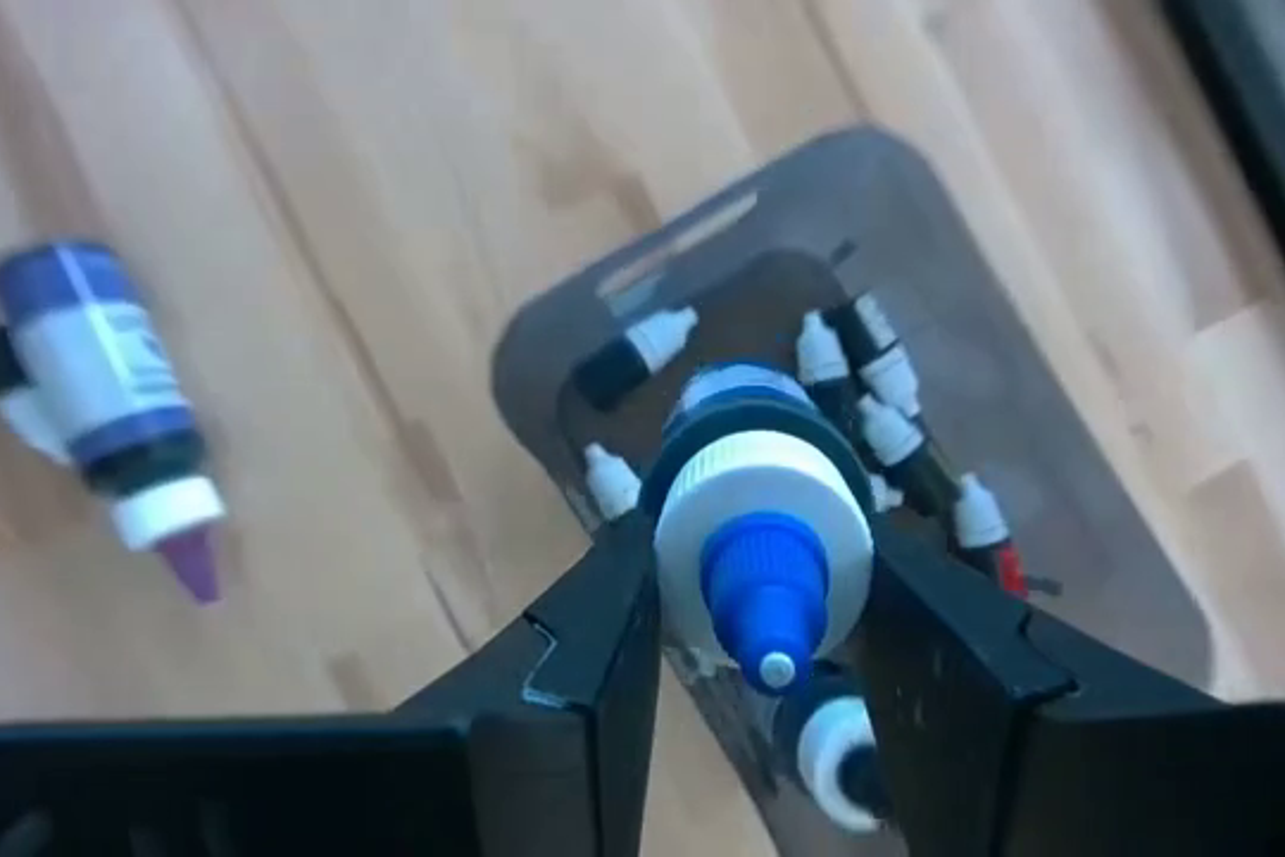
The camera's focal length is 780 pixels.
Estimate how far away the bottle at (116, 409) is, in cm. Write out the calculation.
Actual span ~ 12.0 cm
Edges: (41, 246), (204, 601)
Apparent span = sqrt((204 - 41)**2 + (601 - 246)**2) = 391 px
Distance = focal length * actual span / apparent span = 780 * 12.0 / 391 = 23.9 cm
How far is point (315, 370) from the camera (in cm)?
27.6
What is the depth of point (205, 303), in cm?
27.3
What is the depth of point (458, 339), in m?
0.283
